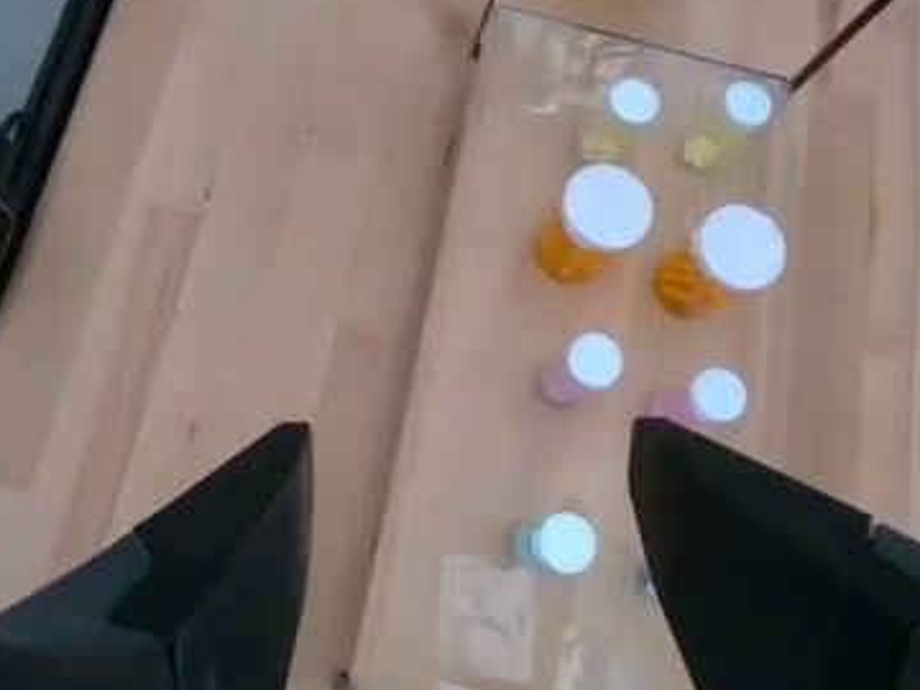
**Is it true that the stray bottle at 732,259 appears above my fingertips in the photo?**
Yes.

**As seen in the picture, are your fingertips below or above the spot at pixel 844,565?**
Above.

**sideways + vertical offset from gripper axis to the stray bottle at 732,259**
155 millimetres to the right, 61 millimetres down.

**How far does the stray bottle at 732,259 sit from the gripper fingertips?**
Approx. 339 millimetres.

